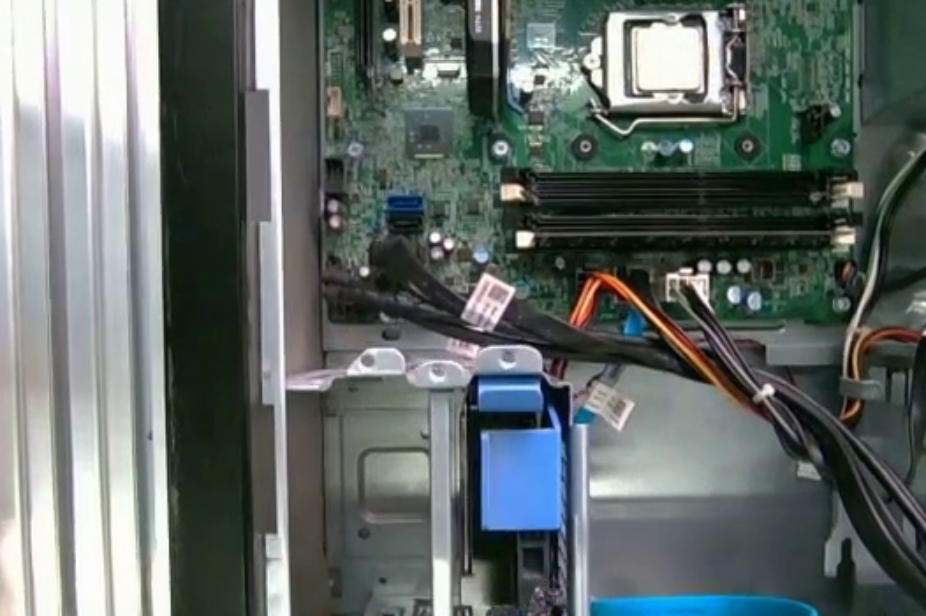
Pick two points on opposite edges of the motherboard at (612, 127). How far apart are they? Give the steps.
True span: about 24.4 cm
Opposite edges: (324, 127), (856, 127)
Span in the image = 856 - 324 = 532 px
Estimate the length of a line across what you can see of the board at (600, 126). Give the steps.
True span: about 24.3 cm
Opposite edges: (327, 125), (857, 128)
Span in the image = sqrt((857 - 327)^2 + (128 - 125)^2) = 530 px
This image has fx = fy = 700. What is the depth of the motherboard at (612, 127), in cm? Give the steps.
Distance = focal length * true span / span in the image = 700 * 24.4 / 532 = 32.1 cm
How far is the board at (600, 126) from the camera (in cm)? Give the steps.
Distance = focal length * true span / span in the image = 700 * 24.3 / 530 = 32.1 cm
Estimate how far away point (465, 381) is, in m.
0.179
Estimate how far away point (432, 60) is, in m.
0.315
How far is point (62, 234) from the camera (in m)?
0.337
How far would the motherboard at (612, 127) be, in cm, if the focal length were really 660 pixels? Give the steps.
Distance = focal length * true span / span in the image = 660 * 24.4 / 532 = 30.3 cm
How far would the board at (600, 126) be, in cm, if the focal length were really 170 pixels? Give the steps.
Distance = focal length * true span / span in the image = 170 * 24.3 / 530 = 7.8 cm
